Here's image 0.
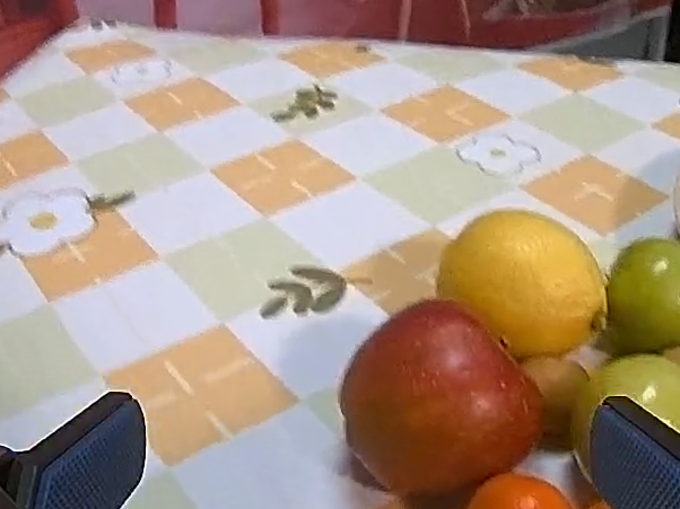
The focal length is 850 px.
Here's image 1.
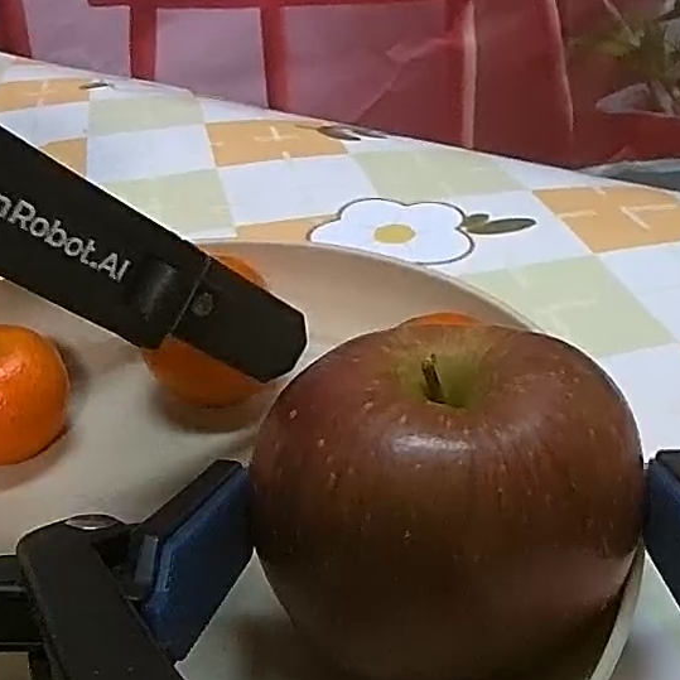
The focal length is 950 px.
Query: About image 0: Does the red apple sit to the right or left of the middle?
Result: Right.
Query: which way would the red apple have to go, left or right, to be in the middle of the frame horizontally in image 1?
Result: Left.
